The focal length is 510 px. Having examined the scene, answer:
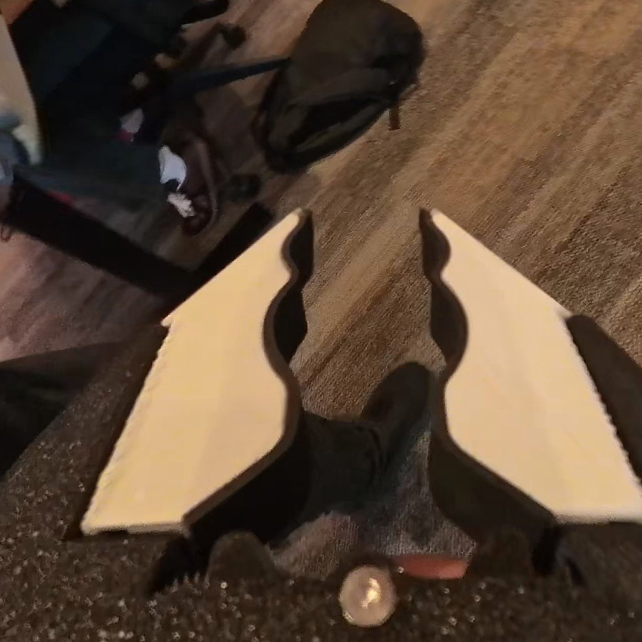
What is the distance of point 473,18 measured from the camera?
119.0 cm

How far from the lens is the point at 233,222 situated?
4.496 ft

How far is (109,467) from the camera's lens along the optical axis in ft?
0.243

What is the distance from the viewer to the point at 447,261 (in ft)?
0.362

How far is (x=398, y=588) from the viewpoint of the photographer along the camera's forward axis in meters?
0.055

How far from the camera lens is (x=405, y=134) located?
3.875 feet

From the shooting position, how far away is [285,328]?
103 millimetres

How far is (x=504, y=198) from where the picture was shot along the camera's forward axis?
100.6 centimetres

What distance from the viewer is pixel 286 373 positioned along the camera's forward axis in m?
0.087
